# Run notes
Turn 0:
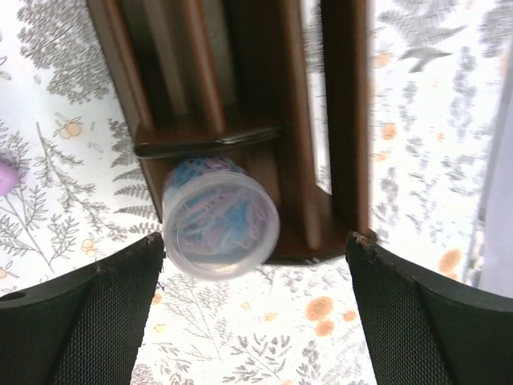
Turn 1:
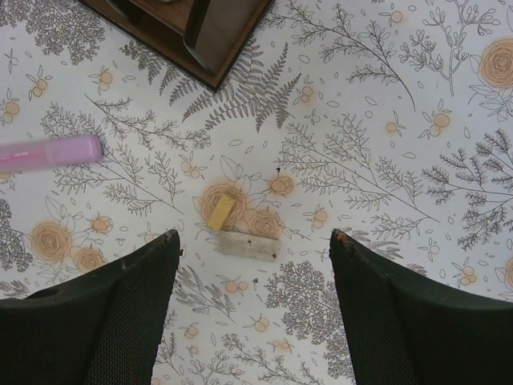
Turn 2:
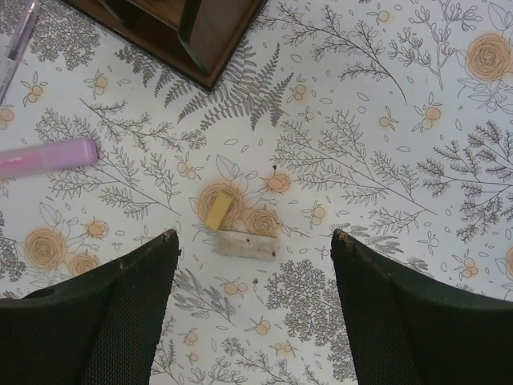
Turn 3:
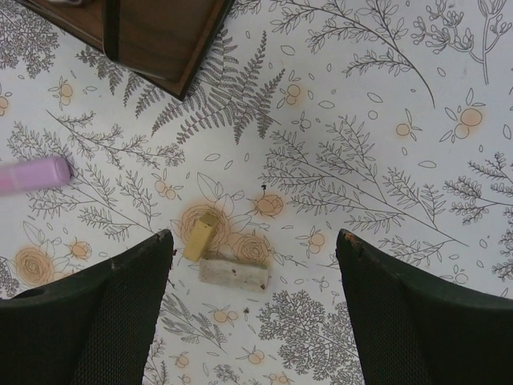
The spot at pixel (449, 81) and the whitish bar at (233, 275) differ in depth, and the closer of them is the spot at pixel (449, 81).
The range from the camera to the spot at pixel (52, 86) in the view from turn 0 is 23.3 cm.
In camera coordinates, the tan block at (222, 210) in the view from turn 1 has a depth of 26.5 cm.
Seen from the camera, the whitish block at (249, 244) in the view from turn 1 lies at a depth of 27.9 cm.
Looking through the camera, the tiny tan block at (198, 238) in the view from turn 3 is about 23.0 cm away.
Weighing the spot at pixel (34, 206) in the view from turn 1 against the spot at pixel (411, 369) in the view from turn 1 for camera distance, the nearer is the spot at pixel (411, 369) in the view from turn 1.
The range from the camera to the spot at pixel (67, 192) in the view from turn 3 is 26.5 cm.
